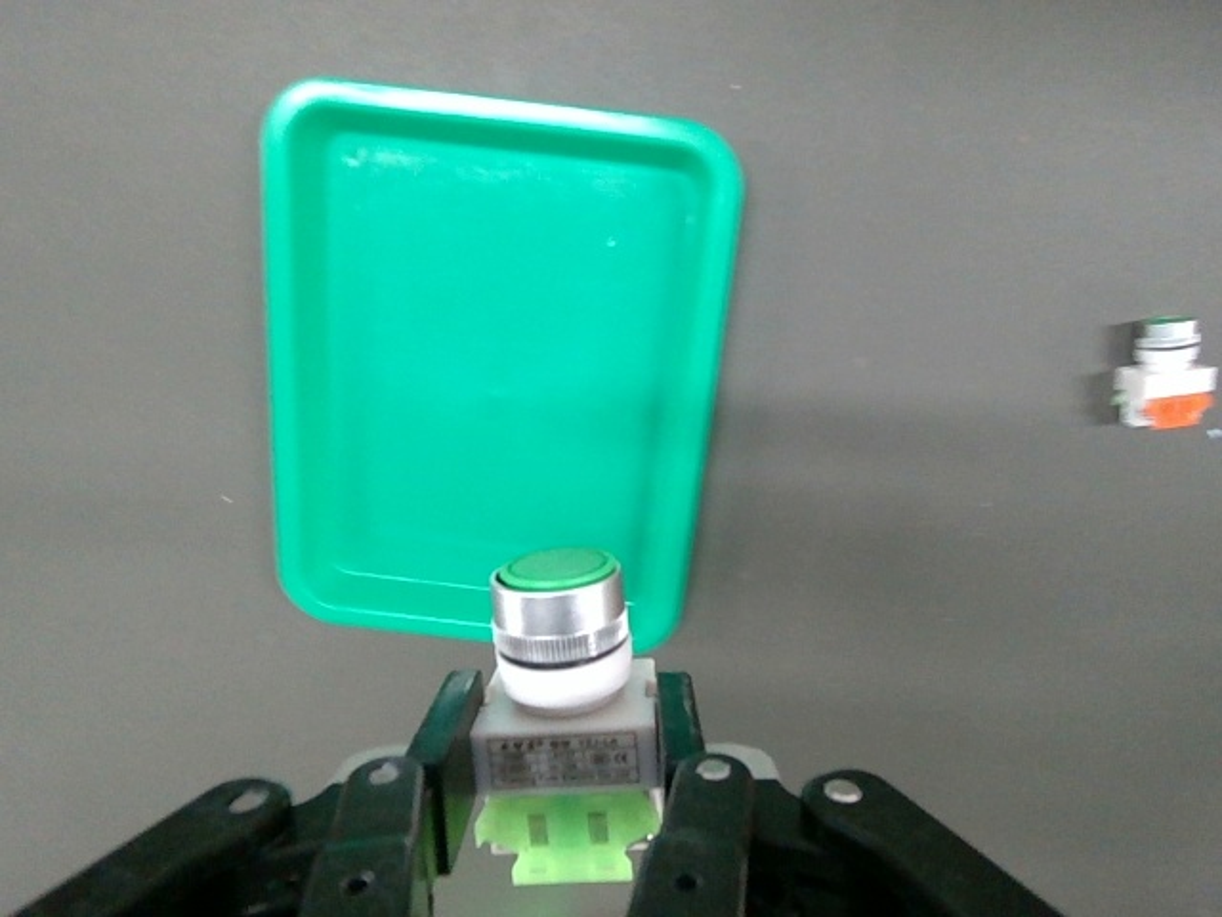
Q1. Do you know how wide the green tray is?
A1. Approximately 26.6 cm.

